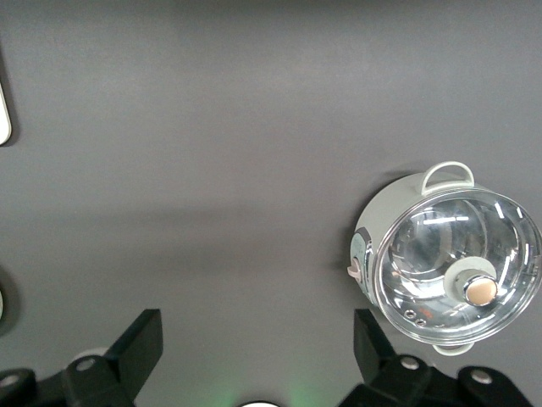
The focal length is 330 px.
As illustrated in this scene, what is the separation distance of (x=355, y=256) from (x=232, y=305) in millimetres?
257

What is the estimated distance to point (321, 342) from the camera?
64.8 cm

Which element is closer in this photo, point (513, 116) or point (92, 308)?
point (513, 116)

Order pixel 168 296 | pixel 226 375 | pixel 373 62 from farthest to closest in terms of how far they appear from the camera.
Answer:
1. pixel 226 375
2. pixel 168 296
3. pixel 373 62

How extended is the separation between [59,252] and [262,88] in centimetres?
47.1

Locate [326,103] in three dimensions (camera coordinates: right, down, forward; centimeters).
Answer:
(8.7, -16.5, 53.2)

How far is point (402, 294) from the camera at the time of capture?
513mm

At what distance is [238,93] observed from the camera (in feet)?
1.731

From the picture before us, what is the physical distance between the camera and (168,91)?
527 mm

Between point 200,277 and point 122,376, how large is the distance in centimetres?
50.8

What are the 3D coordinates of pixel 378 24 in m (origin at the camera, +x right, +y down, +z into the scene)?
(0.163, -0.279, 0.502)

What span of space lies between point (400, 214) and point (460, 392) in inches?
14.93

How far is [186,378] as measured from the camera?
2.195 feet

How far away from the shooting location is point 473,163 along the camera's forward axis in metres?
0.557

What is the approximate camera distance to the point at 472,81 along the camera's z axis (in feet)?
1.716

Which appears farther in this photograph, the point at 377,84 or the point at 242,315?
the point at 242,315

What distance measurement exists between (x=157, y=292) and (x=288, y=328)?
0.855 feet

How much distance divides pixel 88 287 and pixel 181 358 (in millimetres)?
228

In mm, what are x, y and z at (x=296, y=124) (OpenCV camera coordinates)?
(39, -133, 540)

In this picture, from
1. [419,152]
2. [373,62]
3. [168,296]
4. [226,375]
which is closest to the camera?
[373,62]

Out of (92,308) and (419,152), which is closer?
(419,152)

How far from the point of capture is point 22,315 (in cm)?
63.1

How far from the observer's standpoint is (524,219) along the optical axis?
460 millimetres
